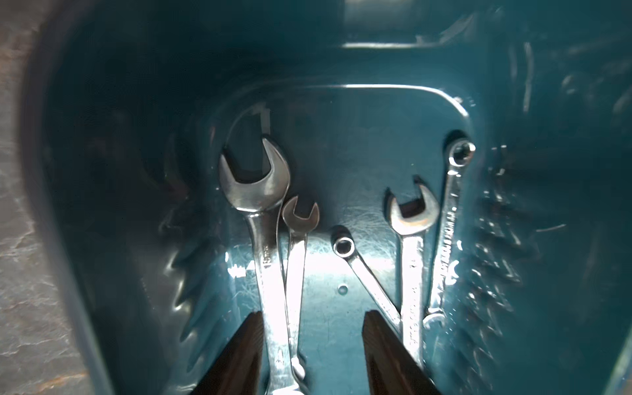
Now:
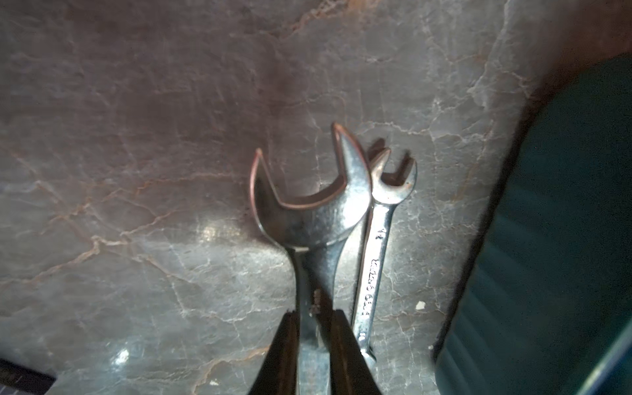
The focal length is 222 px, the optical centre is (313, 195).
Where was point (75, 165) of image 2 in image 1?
out of view
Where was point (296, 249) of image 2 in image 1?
moved
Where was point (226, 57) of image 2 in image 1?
out of view
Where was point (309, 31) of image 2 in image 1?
out of view
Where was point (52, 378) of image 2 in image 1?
out of view
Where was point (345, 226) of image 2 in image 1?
moved
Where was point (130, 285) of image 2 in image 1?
out of view
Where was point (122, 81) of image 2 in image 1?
out of view
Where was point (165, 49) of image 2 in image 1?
out of view
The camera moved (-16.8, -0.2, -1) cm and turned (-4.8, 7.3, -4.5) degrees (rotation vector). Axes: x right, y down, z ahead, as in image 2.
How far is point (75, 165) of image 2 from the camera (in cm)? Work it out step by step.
Match in image 1: out of view, so can't triangulate
Depth ≈ 9.0 cm
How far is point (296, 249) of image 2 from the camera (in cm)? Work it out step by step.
Match in image 1: it moved, so can't triangulate
Depth ≈ 6.8 cm
